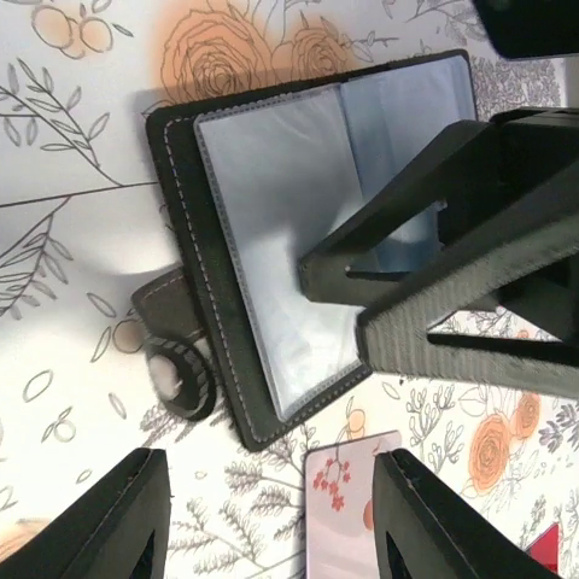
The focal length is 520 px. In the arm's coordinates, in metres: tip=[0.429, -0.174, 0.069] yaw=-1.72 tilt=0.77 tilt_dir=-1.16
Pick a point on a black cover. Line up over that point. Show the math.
Black cover: pixel (210, 274)
Where the gripper would land: (135, 407)
Gap right in the image ~ 0.020 m
Gap up in the image ~ 0.035 m
Image right, in the arm's axes = (cos(yaw), sin(yaw)) = (cos(-1.72), sin(-1.72)) = (-0.149, -0.989)
Image up, in the arm's axes = (-sin(yaw), cos(yaw)) = (0.989, -0.149)
Move = gap right * image right + gap up * image up = 0.020 * (-0.149, -0.989) + 0.035 * (0.989, -0.149) = (0.032, -0.025) m
Goal = tip + move = (0.429, -0.174) + (0.032, -0.025) = (0.461, -0.199) m
Length of the move = sqrt(0.032**2 + (-0.025)**2) = 0.041 m
Lined up before moving (within 0.02 m)? 0.041 >= 0.02, so no
